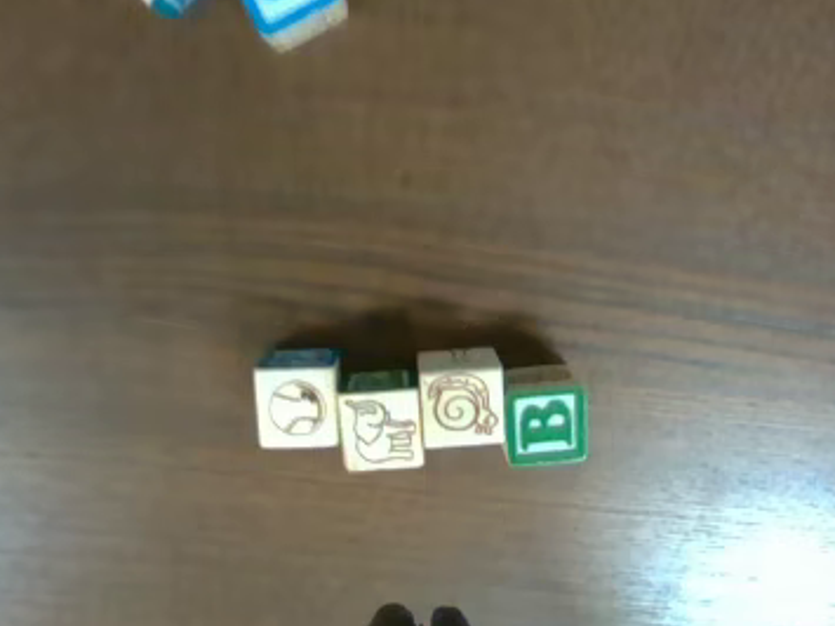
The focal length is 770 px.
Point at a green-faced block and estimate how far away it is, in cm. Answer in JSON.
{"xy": [546, 394], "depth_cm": 27.7}
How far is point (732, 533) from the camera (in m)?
0.327
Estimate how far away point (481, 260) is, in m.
0.300
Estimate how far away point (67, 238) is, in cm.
29.7
